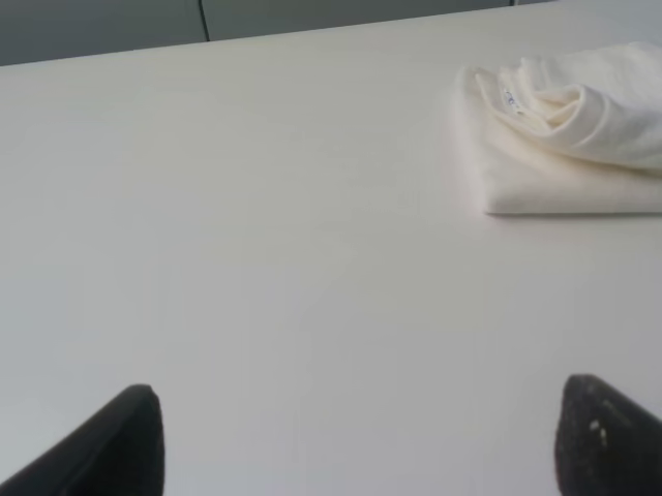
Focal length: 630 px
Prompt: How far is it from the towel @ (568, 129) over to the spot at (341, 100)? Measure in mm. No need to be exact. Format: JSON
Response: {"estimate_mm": 217}

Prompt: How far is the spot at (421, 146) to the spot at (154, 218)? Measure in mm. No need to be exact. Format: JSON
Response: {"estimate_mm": 233}

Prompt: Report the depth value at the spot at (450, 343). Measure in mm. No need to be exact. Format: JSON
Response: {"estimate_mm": 424}

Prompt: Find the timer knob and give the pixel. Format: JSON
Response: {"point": null}

